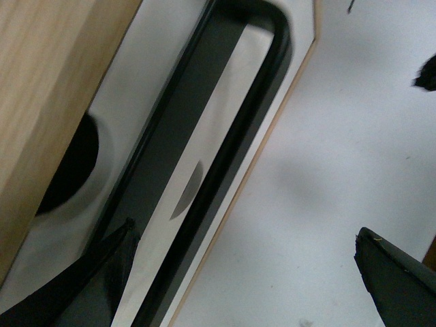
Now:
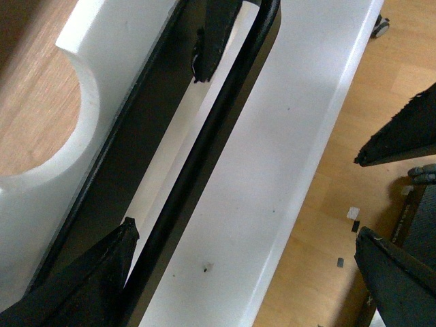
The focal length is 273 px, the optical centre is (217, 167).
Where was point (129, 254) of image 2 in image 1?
on the gripper
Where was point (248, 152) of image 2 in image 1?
[359, 205]
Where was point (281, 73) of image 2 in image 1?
[403, 115]
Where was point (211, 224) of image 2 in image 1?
[313, 280]
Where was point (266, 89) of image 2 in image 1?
[384, 132]
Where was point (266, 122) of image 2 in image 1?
[383, 172]
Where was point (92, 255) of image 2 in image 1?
on the gripper
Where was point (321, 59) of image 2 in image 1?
out of view
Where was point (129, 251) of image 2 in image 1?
on the gripper
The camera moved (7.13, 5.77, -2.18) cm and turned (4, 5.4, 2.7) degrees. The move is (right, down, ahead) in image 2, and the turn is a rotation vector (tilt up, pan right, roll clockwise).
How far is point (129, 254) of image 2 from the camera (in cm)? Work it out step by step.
In image 1: it moves with the camera, so can't triangulate
Depth: about 9.2 cm
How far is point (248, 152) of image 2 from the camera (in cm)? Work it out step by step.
In image 1: (359, 205)
Lens distortion: small
Without the rotation = (359, 205) rotated by (-4, -5.4, -2.7) degrees = (331, 217)
Shift in x = 331 - 248 = 83 px
Pixels from centre = 331 - 217 = 114 px
Depth = (focal length * move right - pixels from centre * move ahead) / shift = (273 * 7.13 - 114 * (-2.18)) / 83 = (1946.49 - (-248.52)) / 83 = 2195.01 / 83 = 26.4 cm
